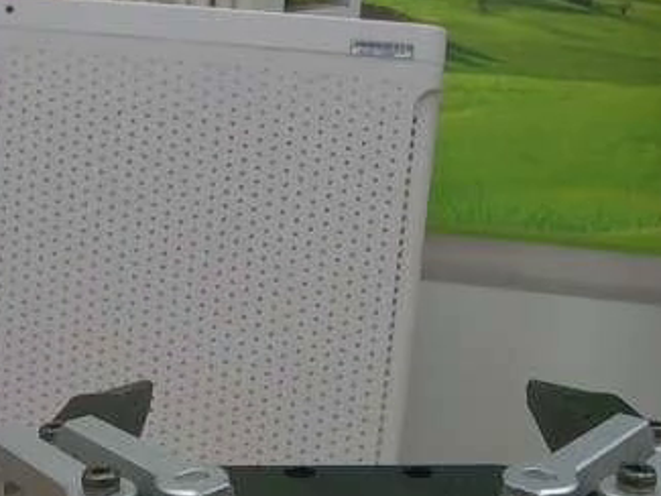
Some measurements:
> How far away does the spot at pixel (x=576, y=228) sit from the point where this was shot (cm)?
141.6cm
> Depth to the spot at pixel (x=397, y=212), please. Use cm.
91.8cm
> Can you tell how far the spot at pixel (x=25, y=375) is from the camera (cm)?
97.8cm
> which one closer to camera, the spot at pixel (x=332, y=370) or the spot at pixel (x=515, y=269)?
the spot at pixel (x=332, y=370)
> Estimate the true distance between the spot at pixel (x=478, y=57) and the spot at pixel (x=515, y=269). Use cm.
37.6cm
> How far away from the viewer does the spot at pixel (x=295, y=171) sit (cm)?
91.9cm
